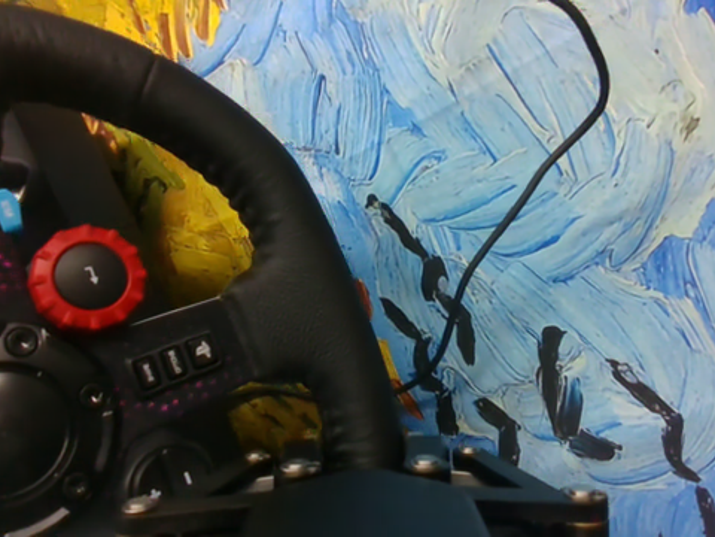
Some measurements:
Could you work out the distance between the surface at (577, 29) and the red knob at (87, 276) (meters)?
0.238 m.

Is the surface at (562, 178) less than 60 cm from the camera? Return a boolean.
True

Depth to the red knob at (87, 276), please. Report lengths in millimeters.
225 mm.

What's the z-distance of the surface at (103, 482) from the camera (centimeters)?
22.2 cm.

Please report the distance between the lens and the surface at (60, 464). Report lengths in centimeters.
21.7 cm.

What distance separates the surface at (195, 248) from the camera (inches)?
14.4 in.

